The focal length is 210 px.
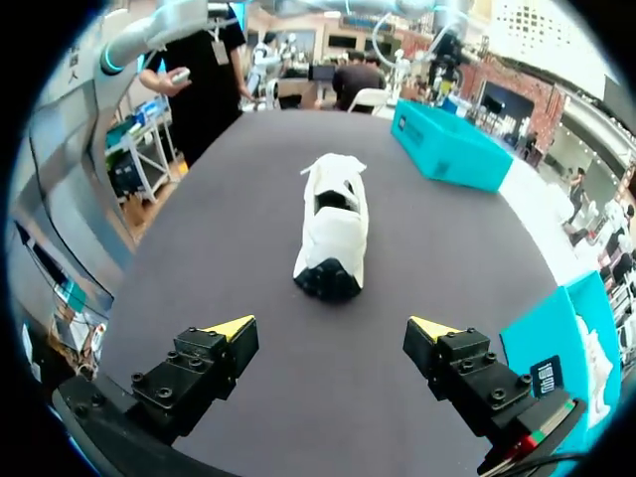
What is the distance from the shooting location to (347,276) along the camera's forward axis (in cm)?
22.6

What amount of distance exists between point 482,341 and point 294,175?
452 mm

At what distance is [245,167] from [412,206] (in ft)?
1.30

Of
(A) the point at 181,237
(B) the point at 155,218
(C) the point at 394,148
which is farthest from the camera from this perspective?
(C) the point at 394,148

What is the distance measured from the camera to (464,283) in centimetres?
29.2

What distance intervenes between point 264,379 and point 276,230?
22.6cm

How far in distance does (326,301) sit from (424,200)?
12.64 inches

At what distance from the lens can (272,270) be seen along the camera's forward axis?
0.28 meters

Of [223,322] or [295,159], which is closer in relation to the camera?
[223,322]

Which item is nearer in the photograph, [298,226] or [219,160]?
[298,226]

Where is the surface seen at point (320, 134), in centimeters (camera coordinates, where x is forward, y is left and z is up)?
(62.3, 4.1, 36.1)

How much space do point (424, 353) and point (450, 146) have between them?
0.51 metres

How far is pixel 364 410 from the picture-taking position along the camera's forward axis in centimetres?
17.2

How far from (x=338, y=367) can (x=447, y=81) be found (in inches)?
233.24

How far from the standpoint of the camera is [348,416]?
0.17m

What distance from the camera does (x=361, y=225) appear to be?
0.20m

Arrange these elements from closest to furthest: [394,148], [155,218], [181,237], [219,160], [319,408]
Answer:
[319,408], [181,237], [155,218], [219,160], [394,148]

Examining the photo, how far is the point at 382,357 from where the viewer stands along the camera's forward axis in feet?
0.71

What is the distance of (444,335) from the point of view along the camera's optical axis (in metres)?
0.07

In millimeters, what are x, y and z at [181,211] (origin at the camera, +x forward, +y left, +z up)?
(346, 313, 68)

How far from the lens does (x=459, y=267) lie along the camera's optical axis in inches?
12.34

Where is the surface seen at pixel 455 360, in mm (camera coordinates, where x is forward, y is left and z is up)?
(61, -47, -44)

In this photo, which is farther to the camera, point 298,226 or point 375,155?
point 375,155
